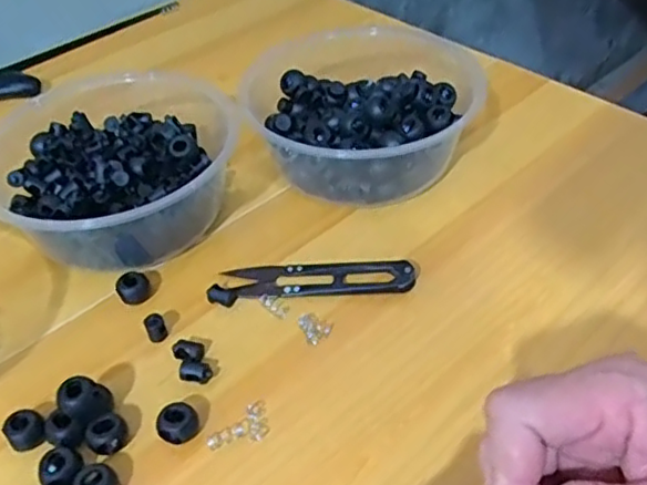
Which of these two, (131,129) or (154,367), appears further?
(131,129)

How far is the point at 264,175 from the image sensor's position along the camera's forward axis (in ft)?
1.40

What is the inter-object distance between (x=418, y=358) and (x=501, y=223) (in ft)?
0.33

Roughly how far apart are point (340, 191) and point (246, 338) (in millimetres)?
106

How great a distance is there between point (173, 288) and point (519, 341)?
17.8 centimetres

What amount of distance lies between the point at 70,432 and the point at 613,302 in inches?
10.28

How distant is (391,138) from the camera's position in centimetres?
38.5

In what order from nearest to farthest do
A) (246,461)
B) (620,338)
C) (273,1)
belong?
(246,461)
(620,338)
(273,1)

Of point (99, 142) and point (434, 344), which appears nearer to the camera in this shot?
point (434, 344)

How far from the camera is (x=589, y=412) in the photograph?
0.19m

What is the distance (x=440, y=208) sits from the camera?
392mm

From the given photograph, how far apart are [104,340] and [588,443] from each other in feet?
0.76

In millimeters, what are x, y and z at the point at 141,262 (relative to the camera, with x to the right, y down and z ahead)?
(-99, 11, 369)

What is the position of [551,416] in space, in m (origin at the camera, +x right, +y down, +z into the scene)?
(0.065, 0.050, 0.194)

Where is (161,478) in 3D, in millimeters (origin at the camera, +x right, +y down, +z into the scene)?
(-68, 99, 285)

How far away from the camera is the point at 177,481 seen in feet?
0.93

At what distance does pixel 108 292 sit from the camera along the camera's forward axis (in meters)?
0.36

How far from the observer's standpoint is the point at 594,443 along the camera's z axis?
7.78 inches

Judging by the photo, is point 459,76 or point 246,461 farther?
point 459,76

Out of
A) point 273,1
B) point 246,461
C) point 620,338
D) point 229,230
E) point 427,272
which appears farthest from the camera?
point 273,1

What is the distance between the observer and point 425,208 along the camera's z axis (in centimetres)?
39.3

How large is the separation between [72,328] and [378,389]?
0.16 meters

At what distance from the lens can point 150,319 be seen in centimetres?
33.1
